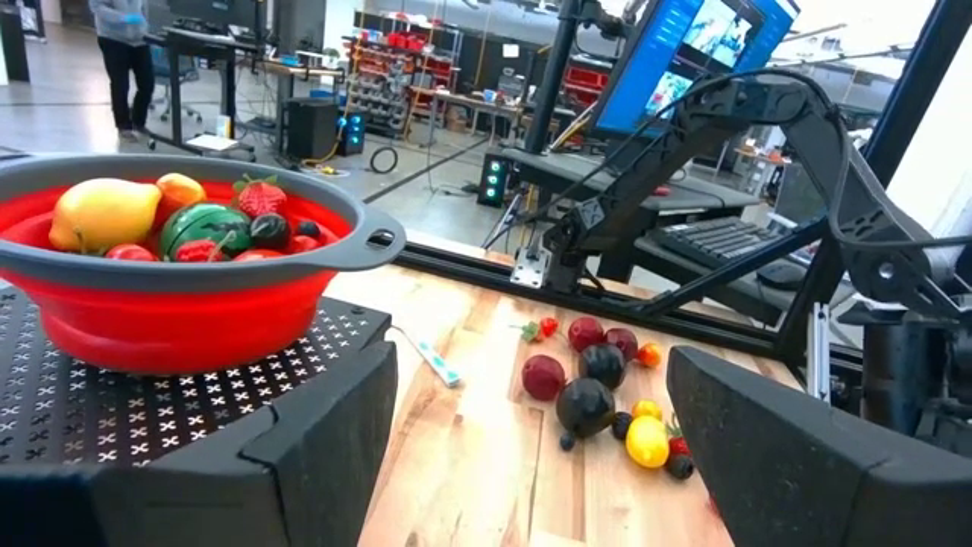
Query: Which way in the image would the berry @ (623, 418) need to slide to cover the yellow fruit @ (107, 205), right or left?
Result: left
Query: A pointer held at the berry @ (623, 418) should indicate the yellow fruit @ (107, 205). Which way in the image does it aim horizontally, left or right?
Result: left
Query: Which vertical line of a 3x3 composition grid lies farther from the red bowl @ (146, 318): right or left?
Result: right
